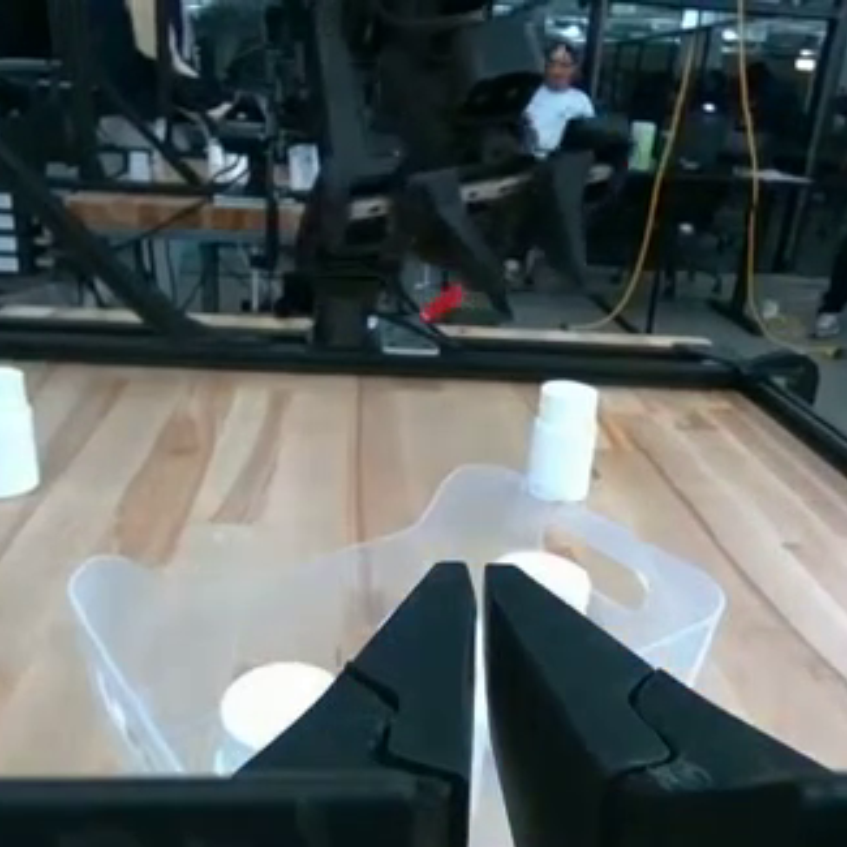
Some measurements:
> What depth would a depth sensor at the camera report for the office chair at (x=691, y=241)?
It's 415.4 cm away.
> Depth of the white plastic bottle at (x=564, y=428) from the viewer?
Somewhere near 52.8 cm.
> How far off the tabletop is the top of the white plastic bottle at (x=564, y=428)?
Its top is 6.8 cm up.
